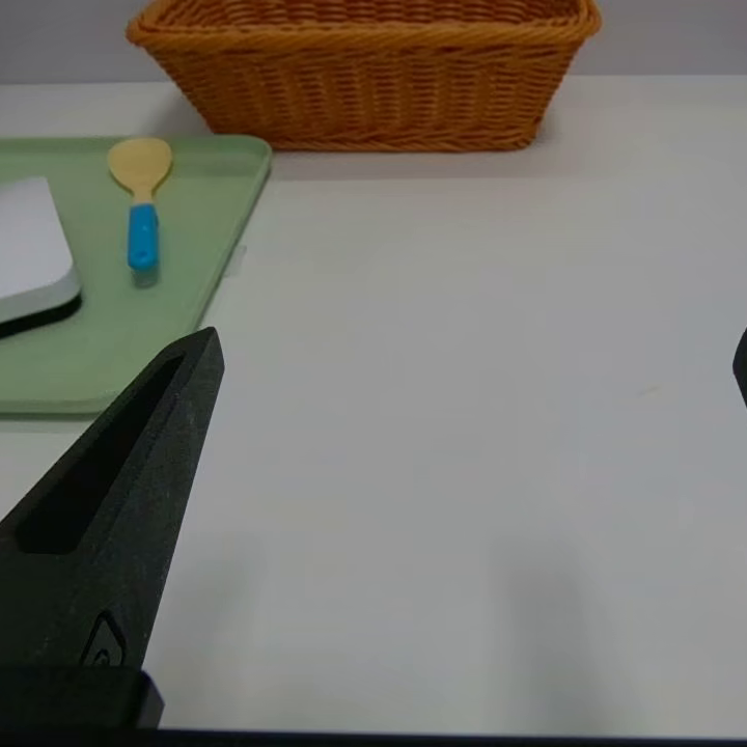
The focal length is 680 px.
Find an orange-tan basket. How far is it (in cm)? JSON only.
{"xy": [371, 74], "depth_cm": 41.3}
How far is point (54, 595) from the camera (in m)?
0.068
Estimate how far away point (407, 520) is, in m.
0.234
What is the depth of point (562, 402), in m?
0.276
